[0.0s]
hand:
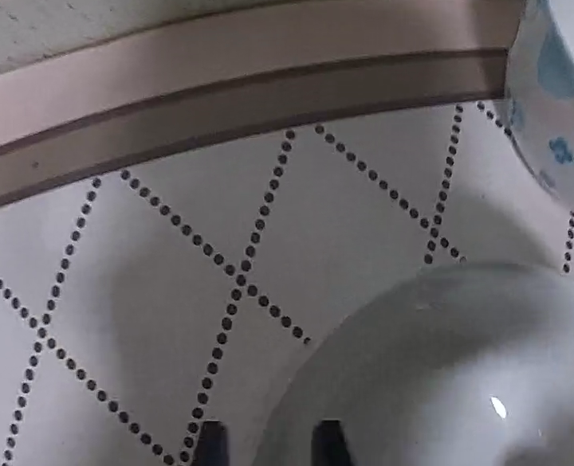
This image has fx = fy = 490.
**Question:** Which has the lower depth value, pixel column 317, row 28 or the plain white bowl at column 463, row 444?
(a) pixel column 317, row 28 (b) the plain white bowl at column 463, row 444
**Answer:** b

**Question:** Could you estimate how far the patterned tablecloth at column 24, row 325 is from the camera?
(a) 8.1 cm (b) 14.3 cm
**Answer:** b

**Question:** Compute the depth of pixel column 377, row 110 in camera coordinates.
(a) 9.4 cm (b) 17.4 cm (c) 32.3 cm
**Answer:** b

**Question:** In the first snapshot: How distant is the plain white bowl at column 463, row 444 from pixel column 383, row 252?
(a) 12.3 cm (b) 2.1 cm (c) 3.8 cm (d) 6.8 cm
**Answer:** d

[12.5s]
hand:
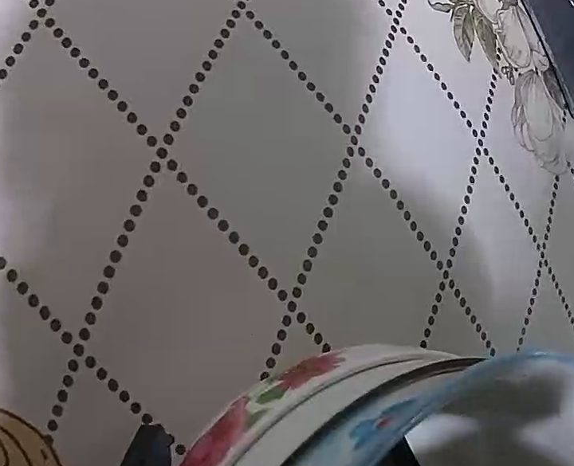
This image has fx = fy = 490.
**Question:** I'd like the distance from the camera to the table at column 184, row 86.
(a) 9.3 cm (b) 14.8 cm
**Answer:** b

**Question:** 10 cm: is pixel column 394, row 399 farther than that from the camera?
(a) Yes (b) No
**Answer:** b

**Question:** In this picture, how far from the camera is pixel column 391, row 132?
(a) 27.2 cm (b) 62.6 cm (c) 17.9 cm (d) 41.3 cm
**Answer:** c

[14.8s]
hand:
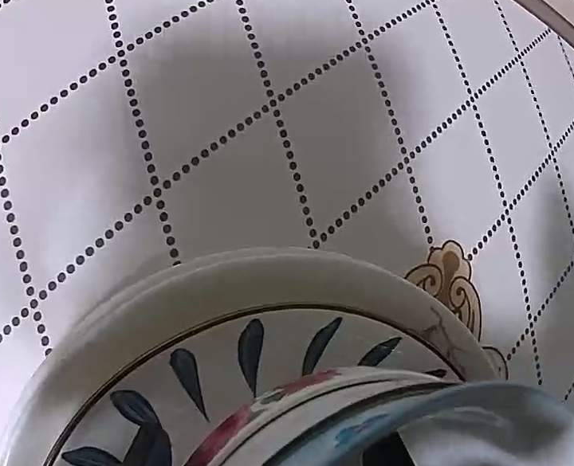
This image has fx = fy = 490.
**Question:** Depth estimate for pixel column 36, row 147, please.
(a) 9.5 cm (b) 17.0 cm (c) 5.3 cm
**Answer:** b

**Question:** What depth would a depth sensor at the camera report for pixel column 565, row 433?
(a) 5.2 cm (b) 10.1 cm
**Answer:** b

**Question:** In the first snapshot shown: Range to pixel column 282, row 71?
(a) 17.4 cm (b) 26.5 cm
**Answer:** a

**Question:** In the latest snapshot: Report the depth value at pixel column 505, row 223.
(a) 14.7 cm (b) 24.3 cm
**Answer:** b

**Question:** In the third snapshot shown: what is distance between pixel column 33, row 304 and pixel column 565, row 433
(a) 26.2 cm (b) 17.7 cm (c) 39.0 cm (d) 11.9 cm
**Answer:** b

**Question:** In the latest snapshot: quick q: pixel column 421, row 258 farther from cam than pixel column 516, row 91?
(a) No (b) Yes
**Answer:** a

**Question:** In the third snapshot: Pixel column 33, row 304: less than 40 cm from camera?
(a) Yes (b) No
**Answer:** a

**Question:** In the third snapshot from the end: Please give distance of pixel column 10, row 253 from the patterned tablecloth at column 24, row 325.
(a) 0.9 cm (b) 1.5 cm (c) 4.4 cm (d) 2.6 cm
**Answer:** d

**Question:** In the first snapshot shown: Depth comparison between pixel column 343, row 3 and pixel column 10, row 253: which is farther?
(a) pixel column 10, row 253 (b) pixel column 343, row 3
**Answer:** b

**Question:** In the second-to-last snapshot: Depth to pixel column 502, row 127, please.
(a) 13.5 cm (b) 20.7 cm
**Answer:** b

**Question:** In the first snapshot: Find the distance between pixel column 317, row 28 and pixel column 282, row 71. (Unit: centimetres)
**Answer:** 2.5 cm

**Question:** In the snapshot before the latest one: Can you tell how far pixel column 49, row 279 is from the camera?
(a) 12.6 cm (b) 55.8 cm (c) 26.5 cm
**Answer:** a

